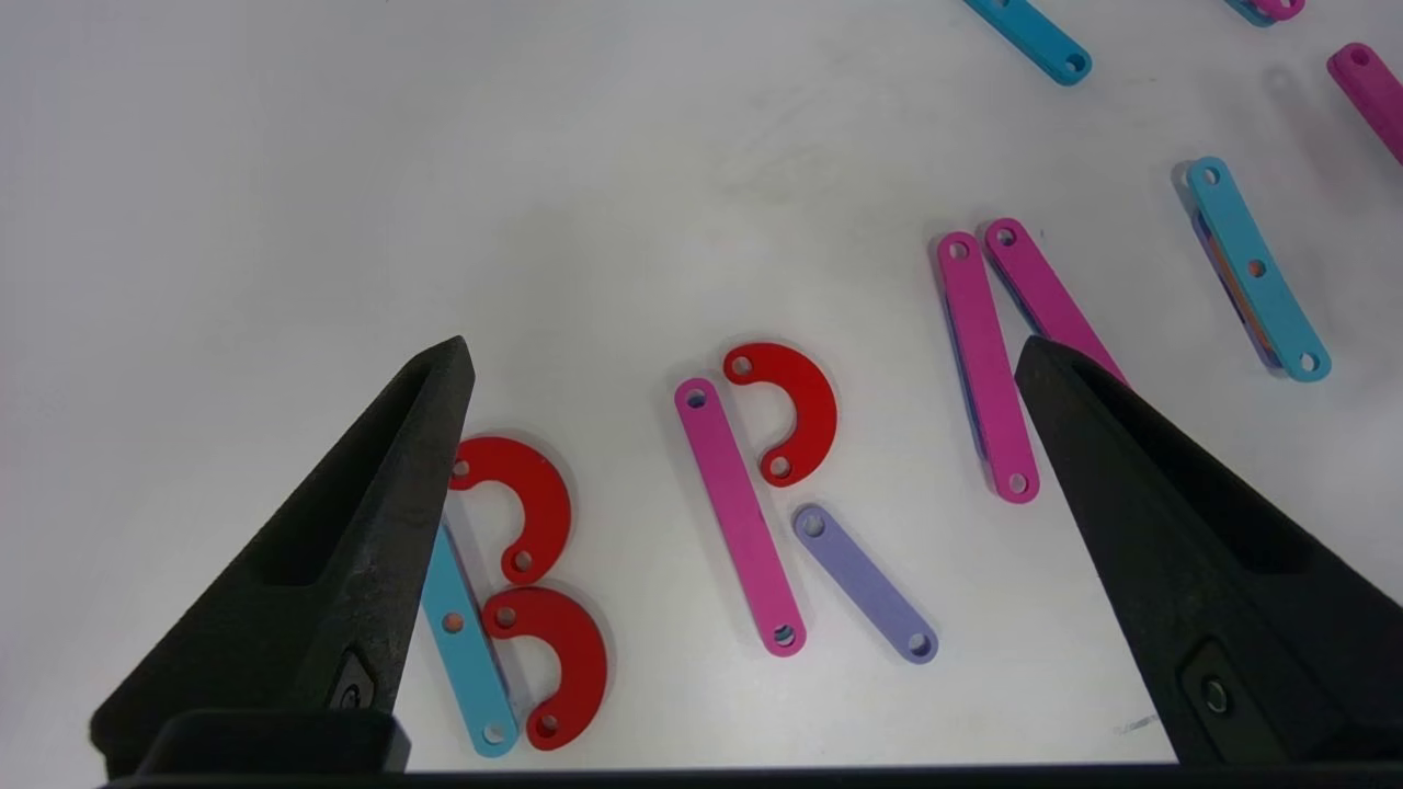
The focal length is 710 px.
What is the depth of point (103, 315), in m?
0.334
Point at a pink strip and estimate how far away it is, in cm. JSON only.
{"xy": [698, 403], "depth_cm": 33.0}
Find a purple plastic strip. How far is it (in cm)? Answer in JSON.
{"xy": [889, 612], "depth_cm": 32.1}
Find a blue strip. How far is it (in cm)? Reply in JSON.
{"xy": [475, 677], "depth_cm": 30.4}
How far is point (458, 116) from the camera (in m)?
0.351
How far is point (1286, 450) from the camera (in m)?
0.338
